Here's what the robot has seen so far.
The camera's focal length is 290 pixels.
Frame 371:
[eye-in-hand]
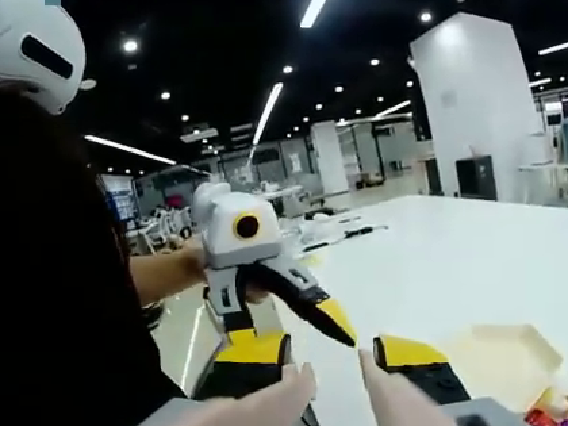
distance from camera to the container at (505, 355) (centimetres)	31
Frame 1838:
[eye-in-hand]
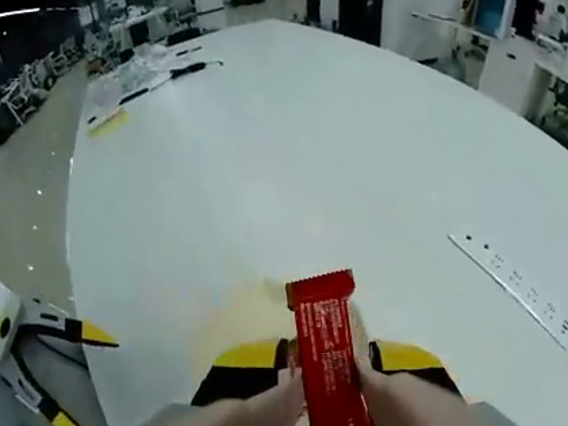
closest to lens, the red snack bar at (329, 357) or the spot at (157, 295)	red snack bar at (329, 357)
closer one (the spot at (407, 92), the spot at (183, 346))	spot at (183, 346)
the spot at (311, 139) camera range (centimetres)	58
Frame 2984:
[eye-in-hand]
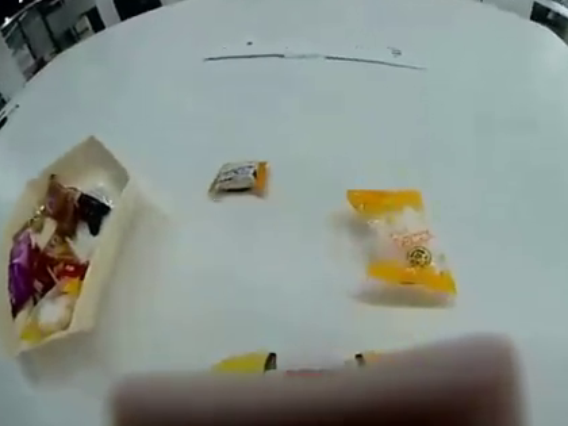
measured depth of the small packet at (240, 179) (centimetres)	19
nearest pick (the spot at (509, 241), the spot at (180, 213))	spot at (509, 241)
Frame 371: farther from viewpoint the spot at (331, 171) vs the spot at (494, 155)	spot at (331, 171)
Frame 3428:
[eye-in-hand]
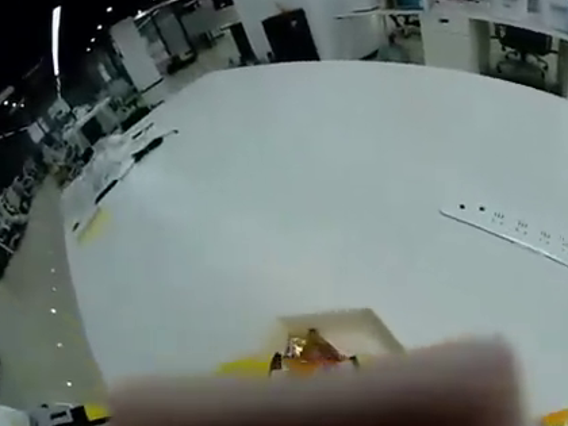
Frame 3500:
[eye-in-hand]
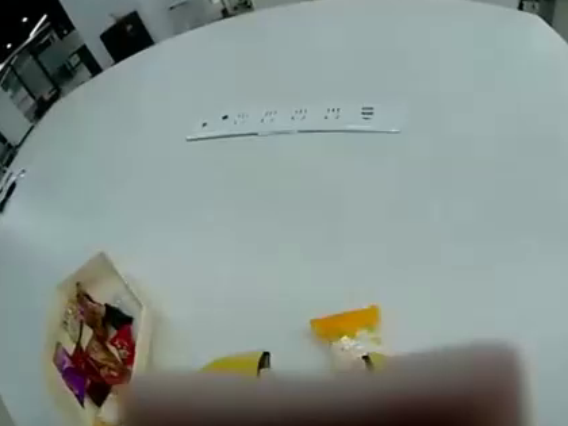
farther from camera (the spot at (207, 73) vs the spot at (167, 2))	spot at (167, 2)
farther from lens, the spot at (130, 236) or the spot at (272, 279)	spot at (130, 236)
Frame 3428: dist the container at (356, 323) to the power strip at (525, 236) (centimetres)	28
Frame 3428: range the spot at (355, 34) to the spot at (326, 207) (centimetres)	271
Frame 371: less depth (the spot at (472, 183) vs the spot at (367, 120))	spot at (472, 183)
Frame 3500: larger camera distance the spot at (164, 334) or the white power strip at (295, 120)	white power strip at (295, 120)
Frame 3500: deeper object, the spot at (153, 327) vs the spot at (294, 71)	spot at (294, 71)
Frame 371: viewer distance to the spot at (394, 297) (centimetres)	65
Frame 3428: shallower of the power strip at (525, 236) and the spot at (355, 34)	power strip at (525, 236)
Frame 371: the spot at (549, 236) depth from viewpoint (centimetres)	62
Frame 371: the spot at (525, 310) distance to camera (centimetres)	39
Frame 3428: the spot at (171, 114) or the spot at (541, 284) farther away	spot at (171, 114)
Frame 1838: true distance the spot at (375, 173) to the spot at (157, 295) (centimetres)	41
